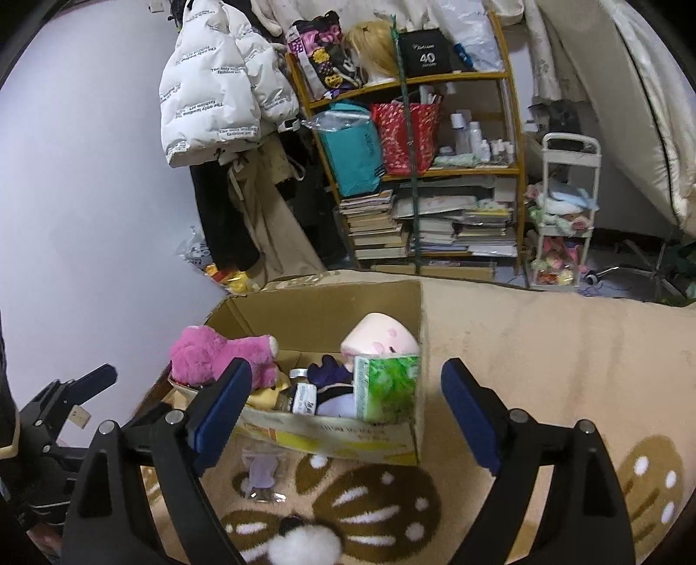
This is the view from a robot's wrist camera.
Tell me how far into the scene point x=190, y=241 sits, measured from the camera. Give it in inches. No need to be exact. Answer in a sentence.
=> The camera sees point x=190, y=241 at a depth of 38 in.
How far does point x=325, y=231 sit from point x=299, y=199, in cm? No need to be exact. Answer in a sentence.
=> From point x=299, y=199 to point x=325, y=231 it is 17 cm.
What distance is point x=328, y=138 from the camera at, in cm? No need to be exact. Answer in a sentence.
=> Point x=328, y=138 sits 76 cm from the camera.
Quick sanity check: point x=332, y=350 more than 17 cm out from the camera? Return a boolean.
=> true
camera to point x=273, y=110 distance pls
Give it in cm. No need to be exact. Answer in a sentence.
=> The camera sees point x=273, y=110 at a depth of 67 cm.
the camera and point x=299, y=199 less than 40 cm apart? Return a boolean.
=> false
